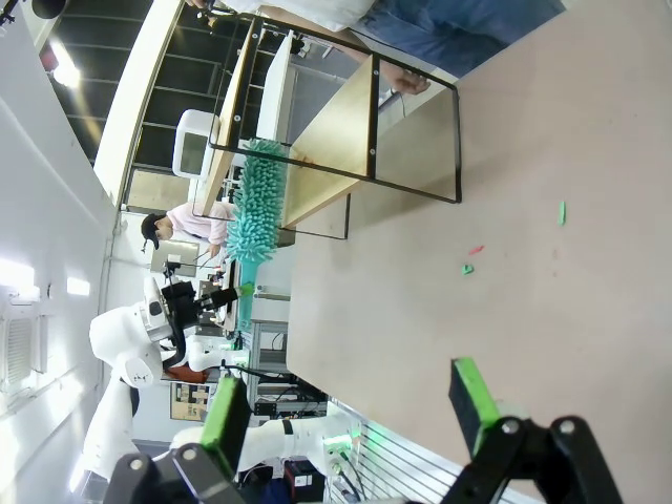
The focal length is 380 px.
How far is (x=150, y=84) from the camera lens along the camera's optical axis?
198.79 inches

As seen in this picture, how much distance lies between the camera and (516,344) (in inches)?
16.27

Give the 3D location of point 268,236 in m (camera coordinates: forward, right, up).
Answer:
(0.759, -0.139, 0.046)

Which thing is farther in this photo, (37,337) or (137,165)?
(137,165)

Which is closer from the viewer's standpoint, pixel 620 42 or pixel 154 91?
pixel 620 42

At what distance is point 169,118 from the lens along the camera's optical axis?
549.3 cm

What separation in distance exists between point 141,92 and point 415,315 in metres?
5.939

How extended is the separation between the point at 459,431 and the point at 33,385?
3634 mm

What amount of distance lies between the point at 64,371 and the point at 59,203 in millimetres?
1889

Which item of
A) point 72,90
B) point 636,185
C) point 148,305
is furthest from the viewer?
point 72,90

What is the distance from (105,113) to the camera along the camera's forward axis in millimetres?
4598

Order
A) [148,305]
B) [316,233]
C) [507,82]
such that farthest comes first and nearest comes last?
[316,233], [148,305], [507,82]

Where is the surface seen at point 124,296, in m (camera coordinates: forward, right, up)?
(5.245, -3.306, -0.578)

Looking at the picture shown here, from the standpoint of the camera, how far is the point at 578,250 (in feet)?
1.146

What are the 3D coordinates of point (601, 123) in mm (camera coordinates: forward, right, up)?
(323, 288, 148)

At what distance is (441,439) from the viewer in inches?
19.78

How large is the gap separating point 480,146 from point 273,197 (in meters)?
0.435

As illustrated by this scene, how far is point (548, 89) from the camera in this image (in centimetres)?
39.0

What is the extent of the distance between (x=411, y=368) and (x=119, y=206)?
19.096ft

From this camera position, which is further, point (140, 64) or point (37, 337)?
point (140, 64)

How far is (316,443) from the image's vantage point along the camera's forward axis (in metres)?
0.977

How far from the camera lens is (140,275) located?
538.3 cm

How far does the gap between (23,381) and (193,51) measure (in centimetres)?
563.6
